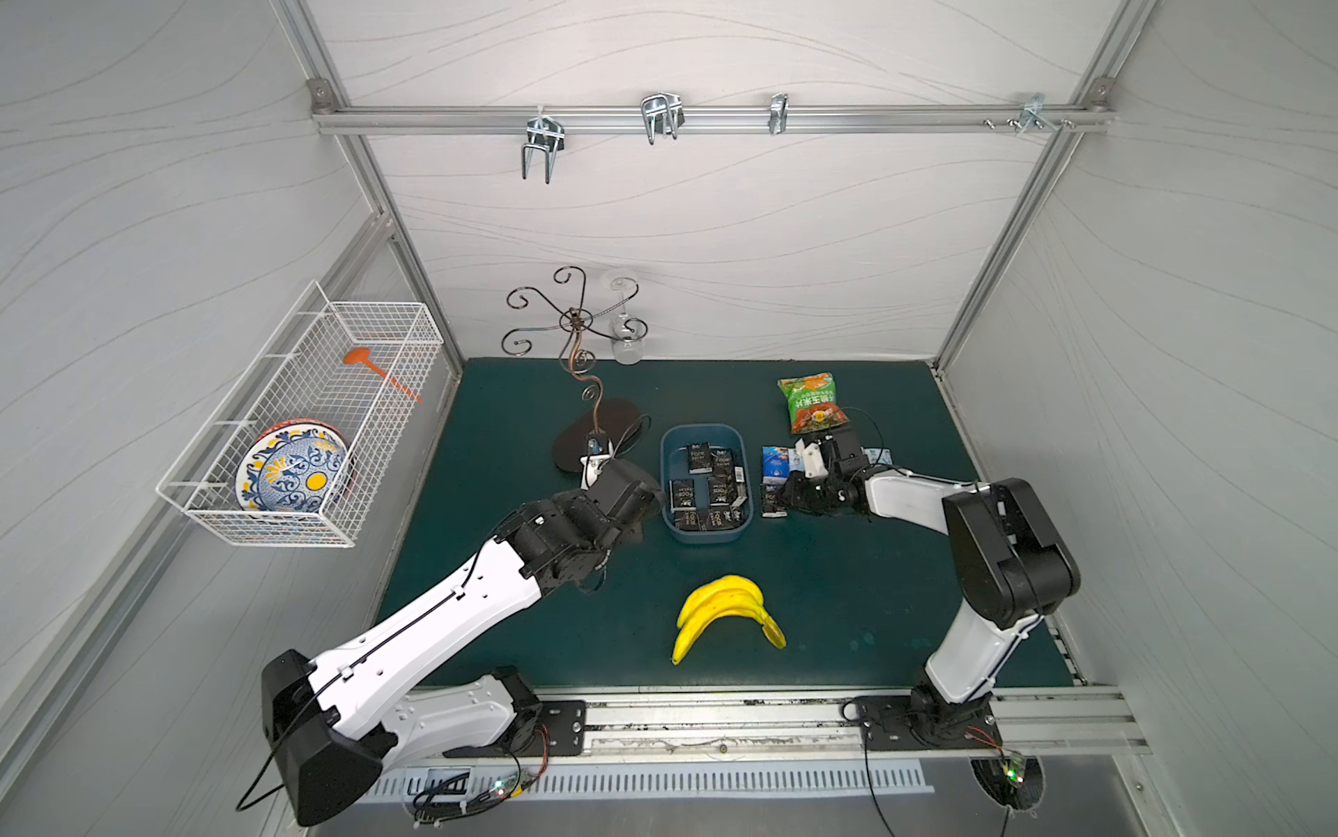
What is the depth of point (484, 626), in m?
0.465
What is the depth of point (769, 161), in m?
0.898
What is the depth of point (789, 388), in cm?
113.8
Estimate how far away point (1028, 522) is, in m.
0.519
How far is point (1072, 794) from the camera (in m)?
0.708
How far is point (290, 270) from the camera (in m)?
0.729
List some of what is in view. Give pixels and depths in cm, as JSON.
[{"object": "yellow banana bunch", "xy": [731, 594], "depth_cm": 82.1}, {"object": "green snack bag", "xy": [812, 401], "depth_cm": 110.0}, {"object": "clear glass cup", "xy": [627, 349], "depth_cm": 101.4}, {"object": "blue yellow patterned plate", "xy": [297, 465], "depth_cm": 63.7}, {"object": "metal bracket hook", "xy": [1033, 113], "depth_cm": 78.1}, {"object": "orange plastic spoon", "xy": [360, 354], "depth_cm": 81.1}]
